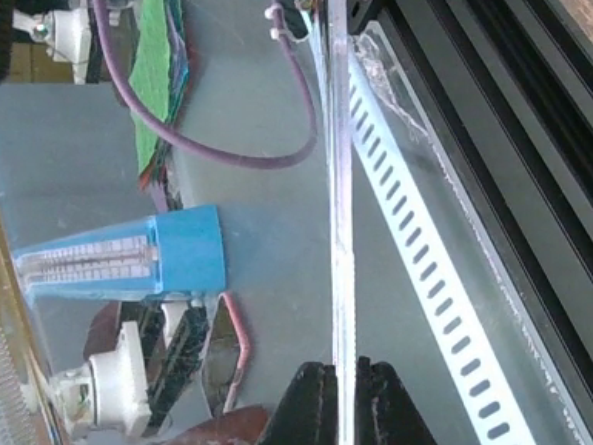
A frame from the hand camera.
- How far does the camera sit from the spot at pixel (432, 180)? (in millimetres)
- 326 millimeters
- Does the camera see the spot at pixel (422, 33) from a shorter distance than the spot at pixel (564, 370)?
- No
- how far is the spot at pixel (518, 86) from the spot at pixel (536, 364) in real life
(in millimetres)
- 125 millimeters
